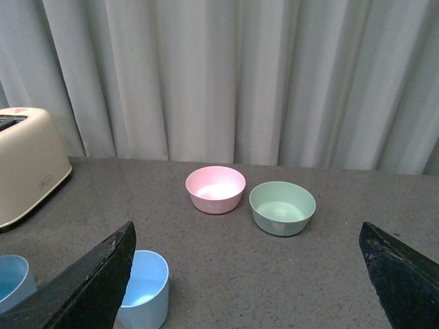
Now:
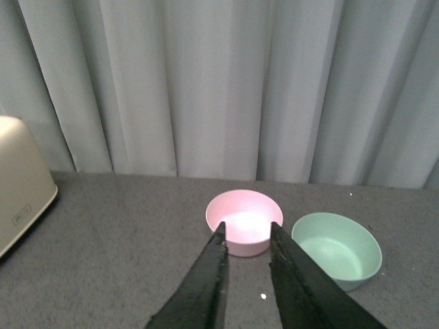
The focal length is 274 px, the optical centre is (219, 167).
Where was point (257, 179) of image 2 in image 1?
[234, 163]
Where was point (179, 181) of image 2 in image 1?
[169, 164]
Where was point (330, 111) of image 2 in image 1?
[291, 105]
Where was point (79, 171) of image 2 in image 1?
[88, 156]
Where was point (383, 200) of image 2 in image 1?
[335, 178]
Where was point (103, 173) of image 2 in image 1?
[108, 158]
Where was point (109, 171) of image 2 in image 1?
[113, 156]
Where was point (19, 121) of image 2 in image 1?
[44, 111]
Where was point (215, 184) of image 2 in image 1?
[199, 166]
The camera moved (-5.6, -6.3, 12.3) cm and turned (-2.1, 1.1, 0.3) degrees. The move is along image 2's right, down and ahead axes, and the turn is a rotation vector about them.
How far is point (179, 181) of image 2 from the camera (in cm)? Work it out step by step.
Match in image 1: (169, 164)
Lens distortion: small
Without the rotation = (169, 164) rotated by (2.1, -1.1, -0.3) degrees = (163, 154)
Parallax in y = 154 - 181 = -27 px
Pixels from centre = 154 - 167 = -13 px
Depth = (focal length * move down - pixels from centre * move ahead) / parallax = (274 * (-6.3) - (-13) * 12.3) / (-27) = (-1726.2 - (-159.9)) / (-27) = -1566.3 / (-27) = 58.0 cm
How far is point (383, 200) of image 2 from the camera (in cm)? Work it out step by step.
Match in image 1: (335, 178)
Lens distortion: small
Without the rotation = (335, 178) rotated by (2.1, -1.1, -0.3) degrees = (329, 167)
Parallax in x = 329 - 383 = -54 px
Pixels from centre = 329 - 219 = 110 px
Depth = (focal length * move right - pixels from centre * move ahead) / parallax = (274 * (-5.6) - 110 * 12.3) / (-54) = (-1534.4 - 1353) / (-54) = -2887.4 / (-54) = 53.5 cm
